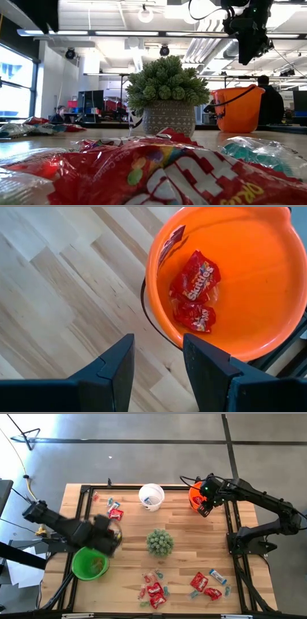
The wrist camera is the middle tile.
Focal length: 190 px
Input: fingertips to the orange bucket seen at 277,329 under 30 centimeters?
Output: Yep
